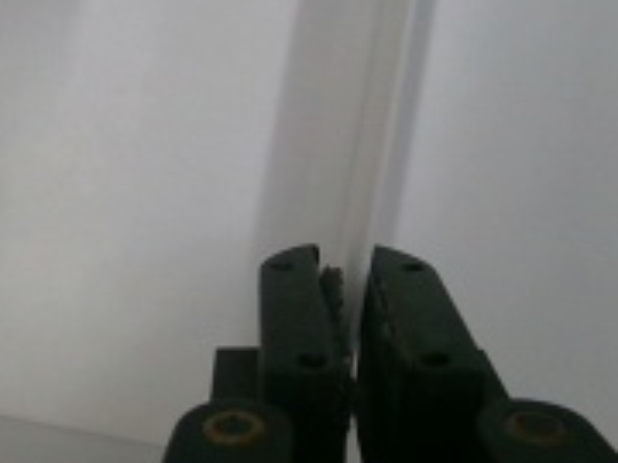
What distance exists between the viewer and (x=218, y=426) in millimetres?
72

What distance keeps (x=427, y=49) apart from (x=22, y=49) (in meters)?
0.09

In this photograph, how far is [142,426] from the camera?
0.466 feet

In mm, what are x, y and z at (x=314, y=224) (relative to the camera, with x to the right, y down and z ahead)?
(1, -1, 153)

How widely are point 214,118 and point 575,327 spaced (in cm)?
8.9

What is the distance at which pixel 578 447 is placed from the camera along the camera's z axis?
0.224 ft

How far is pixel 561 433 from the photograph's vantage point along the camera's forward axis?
0.07m

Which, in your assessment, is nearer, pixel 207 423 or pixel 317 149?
pixel 207 423

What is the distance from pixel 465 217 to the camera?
0.529ft

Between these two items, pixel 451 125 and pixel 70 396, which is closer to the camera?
pixel 70 396

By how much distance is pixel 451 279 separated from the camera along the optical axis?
15.9 cm

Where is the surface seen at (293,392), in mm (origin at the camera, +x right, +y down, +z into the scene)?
(-2, 17, 76)

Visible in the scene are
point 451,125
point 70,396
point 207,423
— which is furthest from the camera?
point 451,125

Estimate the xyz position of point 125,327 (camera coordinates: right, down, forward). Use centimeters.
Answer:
(-3.6, 1.9, 14.4)

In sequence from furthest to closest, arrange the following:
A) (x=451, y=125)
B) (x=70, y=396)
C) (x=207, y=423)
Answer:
1. (x=451, y=125)
2. (x=70, y=396)
3. (x=207, y=423)

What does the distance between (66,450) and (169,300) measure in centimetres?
3.6

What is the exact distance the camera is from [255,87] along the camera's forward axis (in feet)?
0.51

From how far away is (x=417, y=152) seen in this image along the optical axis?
16.1 centimetres

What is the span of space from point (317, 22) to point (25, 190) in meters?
0.07

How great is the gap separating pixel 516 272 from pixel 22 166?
10.5cm

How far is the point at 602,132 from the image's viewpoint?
0.552 feet

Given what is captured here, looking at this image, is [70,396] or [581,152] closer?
[70,396]

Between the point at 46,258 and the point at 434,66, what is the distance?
9.1 centimetres
